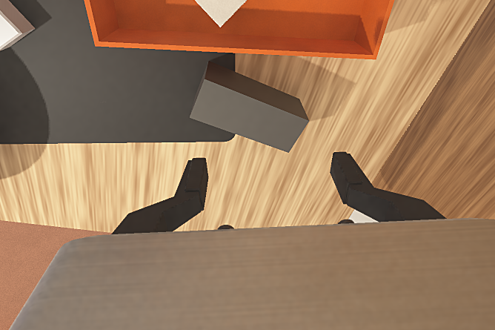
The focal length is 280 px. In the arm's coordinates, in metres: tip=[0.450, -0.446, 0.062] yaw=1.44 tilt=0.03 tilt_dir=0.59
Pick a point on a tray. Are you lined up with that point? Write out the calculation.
Tray: pixel (279, 18)
Going straight down, the gripper lands at: (253, 70)
Error right in the image ~ 0.021 m
Error up in the image ~ 0.041 m
Image right, in the arm's axes = (cos(yaw), sin(yaw)) = (cos(1.44), sin(1.44)) = (0.130, 0.991)
Image up, in the arm's axes = (-sin(yaw), cos(yaw)) = (-0.991, 0.130)
Move = error right * image right + error up * image up = 0.021 * (0.130, 0.991) + 0.041 * (-0.991, 0.130) = (-0.038, 0.026) m
Target = tip + move = (0.450, -0.446) + (-0.038, 0.026) = (0.412, -0.420) m
Length of the move = sqrt((-0.038)**2 + 0.026**2) = 0.046 m
Lined up (within 0.02 m)? 0.046 >= 0.02, so no
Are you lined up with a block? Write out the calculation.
Block: pixel (248, 108)
Going straight down, the gripper lands at: (253, 70)
Error right in the image ~ -0.006 m
Error up in the image ~ -0.015 m
Image right, in the arm's axes = (cos(yaw), sin(yaw)) = (cos(1.44), sin(1.44)) = (0.130, 0.991)
Image up, in the arm's axes = (-sin(yaw), cos(yaw)) = (-0.991, 0.130)
Move = error right * image right + error up * image up = -0.006 * (0.130, 0.991) + (-0.015) * (-0.991, 0.130) = (0.014, -0.008) m
Target = tip + move = (0.450, -0.446) + (0.014, -0.008) = (0.464, -0.454) m
Length of the move = sqrt(0.014**2 + (-0.008)**2) = 0.016 m
Lined up (within 0.02 m)? 0.016 < 0.02, so yes
